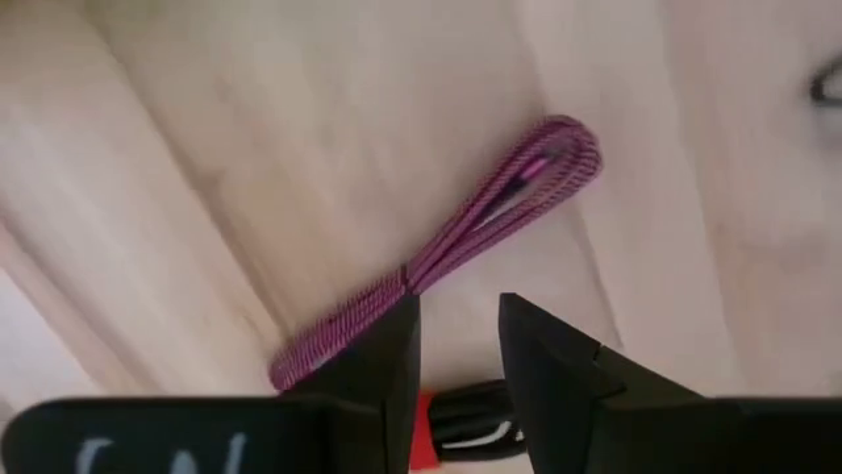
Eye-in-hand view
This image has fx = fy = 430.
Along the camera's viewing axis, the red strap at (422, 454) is 0.183 m out.
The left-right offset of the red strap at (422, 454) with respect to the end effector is 0.011 m left.
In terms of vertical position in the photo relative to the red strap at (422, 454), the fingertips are further up.
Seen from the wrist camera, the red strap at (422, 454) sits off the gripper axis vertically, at 0.094 m down.
